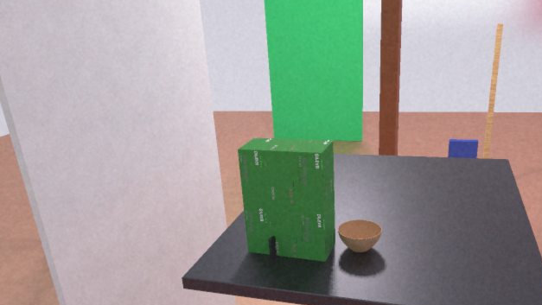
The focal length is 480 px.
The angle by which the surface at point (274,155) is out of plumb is 1°.
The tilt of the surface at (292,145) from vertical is 90°.
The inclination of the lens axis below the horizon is 17°.
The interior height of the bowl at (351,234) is 3.8 cm.
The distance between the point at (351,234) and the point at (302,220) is 14.9 cm.
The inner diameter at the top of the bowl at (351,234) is 9.1 cm.
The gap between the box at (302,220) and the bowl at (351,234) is 1.0 cm.
